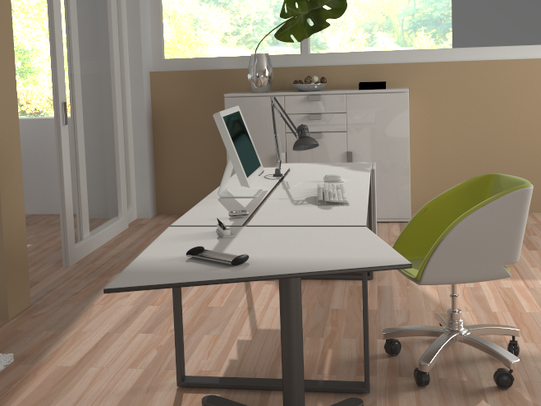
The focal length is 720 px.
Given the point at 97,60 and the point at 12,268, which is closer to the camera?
the point at 12,268

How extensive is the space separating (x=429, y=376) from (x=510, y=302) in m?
1.09

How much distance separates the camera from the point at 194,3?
6362mm

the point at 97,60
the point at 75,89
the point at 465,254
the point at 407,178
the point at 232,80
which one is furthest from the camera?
the point at 232,80

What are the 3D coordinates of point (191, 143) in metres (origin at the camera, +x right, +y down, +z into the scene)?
(-0.71, -0.54, 6.50)

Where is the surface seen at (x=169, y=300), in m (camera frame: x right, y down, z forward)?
(-0.58, 0.56, 4.25)

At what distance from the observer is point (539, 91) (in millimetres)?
5973

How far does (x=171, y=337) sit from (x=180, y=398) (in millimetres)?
677

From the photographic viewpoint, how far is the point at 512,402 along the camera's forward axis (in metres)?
2.91

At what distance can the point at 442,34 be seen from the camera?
610cm

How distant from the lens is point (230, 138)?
11.0ft

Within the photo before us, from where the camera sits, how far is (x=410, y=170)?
232 inches

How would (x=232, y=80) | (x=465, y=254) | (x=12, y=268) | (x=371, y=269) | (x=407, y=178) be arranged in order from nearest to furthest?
1. (x=371, y=269)
2. (x=465, y=254)
3. (x=12, y=268)
4. (x=407, y=178)
5. (x=232, y=80)

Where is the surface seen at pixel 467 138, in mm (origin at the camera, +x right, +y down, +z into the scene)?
(1679, -551, 6138)

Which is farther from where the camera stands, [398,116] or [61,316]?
[398,116]

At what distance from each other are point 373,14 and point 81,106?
263cm

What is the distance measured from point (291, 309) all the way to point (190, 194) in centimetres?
409

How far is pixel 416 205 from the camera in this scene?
6.31 m

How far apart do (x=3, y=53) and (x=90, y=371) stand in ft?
5.83

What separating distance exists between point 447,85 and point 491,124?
0.49m

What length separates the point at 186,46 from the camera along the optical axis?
6.45 m

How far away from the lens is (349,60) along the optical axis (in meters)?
6.24
